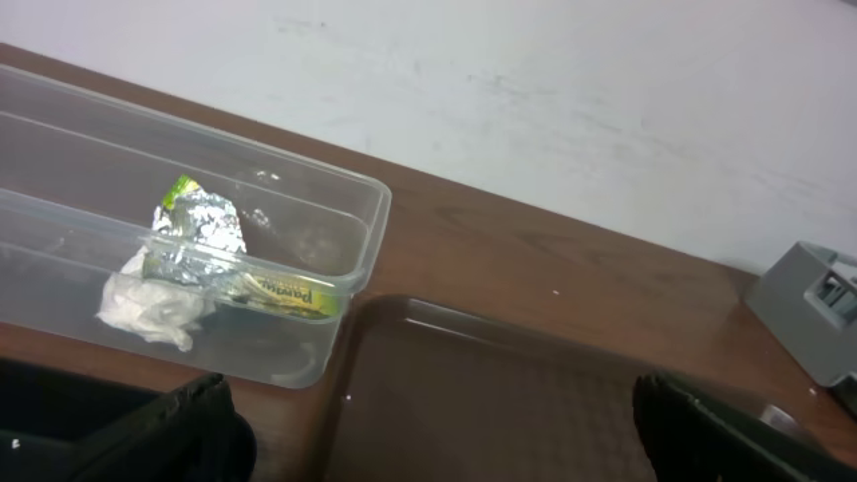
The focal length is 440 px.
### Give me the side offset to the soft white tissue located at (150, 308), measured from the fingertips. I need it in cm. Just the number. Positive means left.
16.4

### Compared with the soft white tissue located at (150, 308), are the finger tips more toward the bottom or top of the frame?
bottom

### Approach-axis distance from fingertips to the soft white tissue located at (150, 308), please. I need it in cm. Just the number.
13.8

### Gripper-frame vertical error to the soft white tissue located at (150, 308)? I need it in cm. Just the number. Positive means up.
-7.4

